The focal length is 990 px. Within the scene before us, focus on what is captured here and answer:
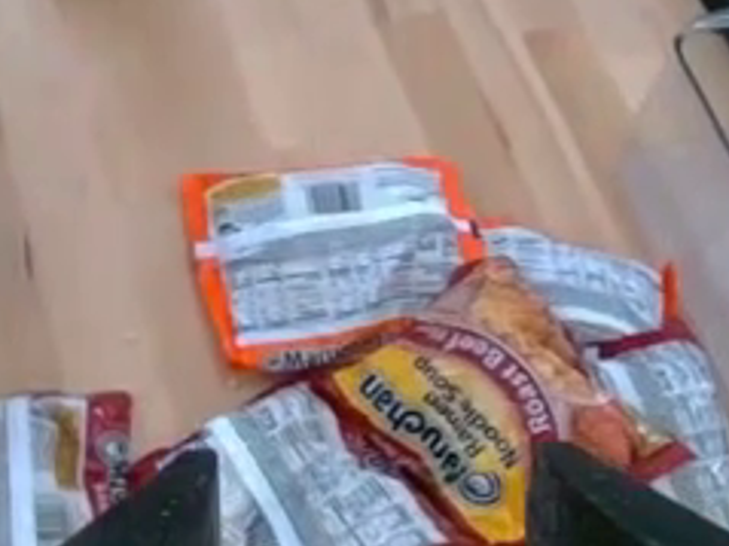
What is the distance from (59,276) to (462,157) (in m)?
0.25

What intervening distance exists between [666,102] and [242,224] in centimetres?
24.1

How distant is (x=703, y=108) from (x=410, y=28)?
0.20 metres

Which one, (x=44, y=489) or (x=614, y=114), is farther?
(x=614, y=114)

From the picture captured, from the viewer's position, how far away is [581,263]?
1.742ft

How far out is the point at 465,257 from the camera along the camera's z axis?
0.52m

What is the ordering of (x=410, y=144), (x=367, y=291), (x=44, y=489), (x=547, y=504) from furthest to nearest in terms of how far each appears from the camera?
1. (x=410, y=144)
2. (x=367, y=291)
3. (x=44, y=489)
4. (x=547, y=504)

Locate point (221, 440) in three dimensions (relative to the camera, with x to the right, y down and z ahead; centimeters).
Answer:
(-6.6, 7.7, 44.5)

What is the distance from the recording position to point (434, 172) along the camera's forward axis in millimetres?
549

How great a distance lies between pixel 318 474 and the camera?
1.455 ft

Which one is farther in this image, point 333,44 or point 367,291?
point 333,44

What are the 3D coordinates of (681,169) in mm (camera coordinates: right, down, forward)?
(171, -56, 556)

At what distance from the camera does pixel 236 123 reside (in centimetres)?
57.3

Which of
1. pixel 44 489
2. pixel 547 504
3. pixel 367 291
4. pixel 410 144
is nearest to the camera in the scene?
pixel 547 504

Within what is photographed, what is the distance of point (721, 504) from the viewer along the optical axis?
46.9 centimetres

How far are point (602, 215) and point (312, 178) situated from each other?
18.5 cm

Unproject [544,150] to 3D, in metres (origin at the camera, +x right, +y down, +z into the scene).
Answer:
(0.107, -0.073, 0.616)

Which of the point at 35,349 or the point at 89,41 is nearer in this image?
the point at 35,349

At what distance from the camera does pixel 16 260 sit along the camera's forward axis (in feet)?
1.64

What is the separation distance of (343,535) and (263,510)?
44 millimetres

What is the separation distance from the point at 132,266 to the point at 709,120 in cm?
30.4

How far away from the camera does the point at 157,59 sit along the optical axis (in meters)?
0.58

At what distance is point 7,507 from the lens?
40.3 centimetres
